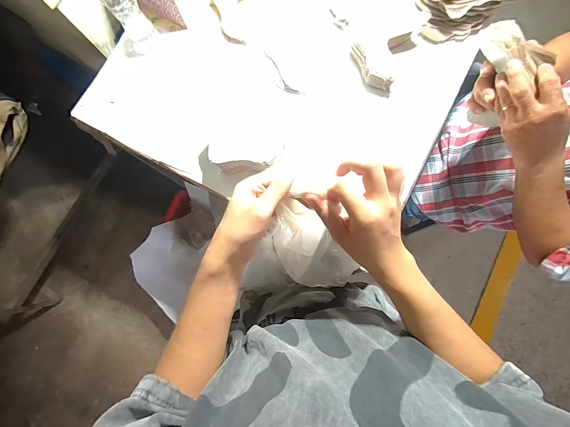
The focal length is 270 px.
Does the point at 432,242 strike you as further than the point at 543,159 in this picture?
Yes

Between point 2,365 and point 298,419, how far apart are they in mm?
1970

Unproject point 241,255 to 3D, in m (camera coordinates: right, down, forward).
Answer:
(-0.050, 0.047, 0.309)

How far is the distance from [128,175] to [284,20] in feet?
3.639

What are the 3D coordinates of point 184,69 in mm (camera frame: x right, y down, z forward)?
(-232, -333, 625)

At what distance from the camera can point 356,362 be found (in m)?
0.293

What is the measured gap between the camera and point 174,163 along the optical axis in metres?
0.581

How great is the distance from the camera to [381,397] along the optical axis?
239mm

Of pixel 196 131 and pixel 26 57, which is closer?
pixel 196 131

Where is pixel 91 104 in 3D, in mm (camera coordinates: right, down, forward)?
(-434, -246, 609)

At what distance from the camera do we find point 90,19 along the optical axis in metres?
0.609

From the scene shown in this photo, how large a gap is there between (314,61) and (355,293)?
499mm

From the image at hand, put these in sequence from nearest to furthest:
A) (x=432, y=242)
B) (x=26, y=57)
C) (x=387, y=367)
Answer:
(x=387, y=367) → (x=26, y=57) → (x=432, y=242)

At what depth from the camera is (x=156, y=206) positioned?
4.827ft

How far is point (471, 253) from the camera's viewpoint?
55.35 inches

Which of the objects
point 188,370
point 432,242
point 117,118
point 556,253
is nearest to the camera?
point 188,370

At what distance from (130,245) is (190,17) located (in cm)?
124.4

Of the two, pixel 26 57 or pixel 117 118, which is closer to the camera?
pixel 117 118

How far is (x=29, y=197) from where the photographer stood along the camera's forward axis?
1512mm

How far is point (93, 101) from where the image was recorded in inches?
23.99

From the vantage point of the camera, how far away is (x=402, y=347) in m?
0.332

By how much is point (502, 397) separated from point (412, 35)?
66.9cm

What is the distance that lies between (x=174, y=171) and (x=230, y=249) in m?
0.355
